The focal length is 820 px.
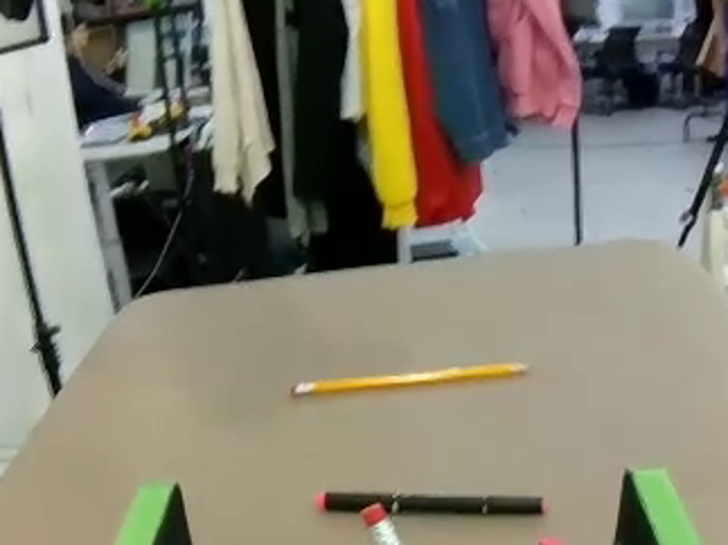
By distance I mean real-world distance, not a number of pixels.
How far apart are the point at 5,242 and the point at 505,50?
1277 millimetres

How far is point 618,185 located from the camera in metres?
4.63

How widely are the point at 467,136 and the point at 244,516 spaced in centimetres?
146.0

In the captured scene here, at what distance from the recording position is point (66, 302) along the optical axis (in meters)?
1.86

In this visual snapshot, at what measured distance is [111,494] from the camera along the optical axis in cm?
51.6

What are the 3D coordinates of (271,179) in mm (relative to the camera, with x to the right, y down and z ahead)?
(-223, -225, 1957)

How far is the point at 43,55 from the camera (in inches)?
69.04

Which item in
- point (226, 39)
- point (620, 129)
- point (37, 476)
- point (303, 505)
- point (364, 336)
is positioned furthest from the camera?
point (620, 129)

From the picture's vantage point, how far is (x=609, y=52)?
5436 millimetres

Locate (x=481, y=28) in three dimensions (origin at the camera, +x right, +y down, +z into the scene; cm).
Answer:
(26.9, -56.6, 182.8)

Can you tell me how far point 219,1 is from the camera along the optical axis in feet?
5.78

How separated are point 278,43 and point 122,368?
125.4cm

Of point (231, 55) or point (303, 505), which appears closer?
point (303, 505)

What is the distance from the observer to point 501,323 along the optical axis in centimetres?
71.1

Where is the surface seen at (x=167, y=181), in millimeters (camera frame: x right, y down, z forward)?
(-880, -407, 3591)

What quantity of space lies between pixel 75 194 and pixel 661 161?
421.4 centimetres

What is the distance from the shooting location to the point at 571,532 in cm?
42.7

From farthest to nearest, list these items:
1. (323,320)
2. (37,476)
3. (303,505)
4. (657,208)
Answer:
1. (657,208)
2. (323,320)
3. (37,476)
4. (303,505)

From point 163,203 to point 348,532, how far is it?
3.31 meters

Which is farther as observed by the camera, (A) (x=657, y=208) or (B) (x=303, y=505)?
(A) (x=657, y=208)

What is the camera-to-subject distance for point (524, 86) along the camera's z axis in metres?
1.98

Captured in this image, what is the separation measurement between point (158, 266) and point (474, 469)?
284.8 centimetres

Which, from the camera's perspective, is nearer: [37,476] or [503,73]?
[37,476]
